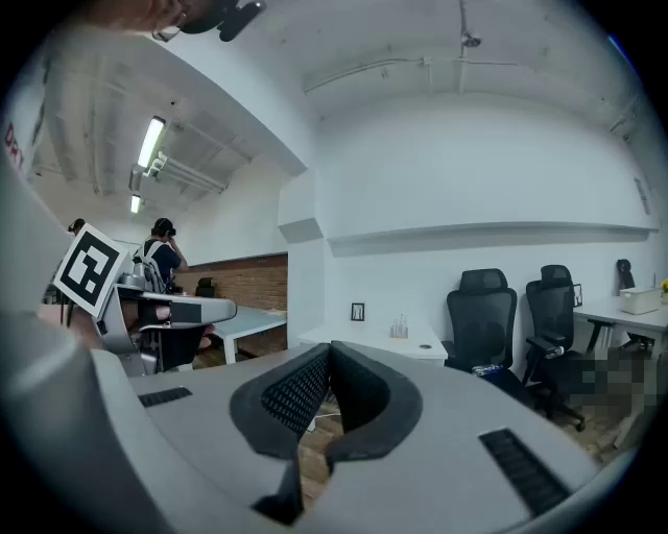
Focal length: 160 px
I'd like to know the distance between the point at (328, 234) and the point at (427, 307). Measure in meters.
1.006 m

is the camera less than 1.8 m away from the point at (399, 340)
yes

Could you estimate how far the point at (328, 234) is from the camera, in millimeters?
1345 mm

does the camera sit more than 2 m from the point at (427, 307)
no

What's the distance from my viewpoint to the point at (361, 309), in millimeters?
1294 mm

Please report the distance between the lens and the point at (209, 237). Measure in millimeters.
2357 mm

